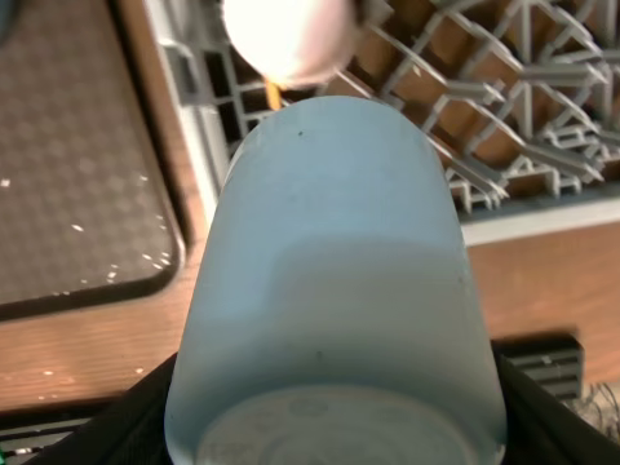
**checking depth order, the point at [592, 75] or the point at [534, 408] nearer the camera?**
The nearer one is the point at [534, 408].

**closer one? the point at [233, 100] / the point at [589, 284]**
That's the point at [233, 100].

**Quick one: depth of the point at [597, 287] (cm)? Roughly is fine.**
36 cm.

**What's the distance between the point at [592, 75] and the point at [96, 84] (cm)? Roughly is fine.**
They're about 35 cm apart.

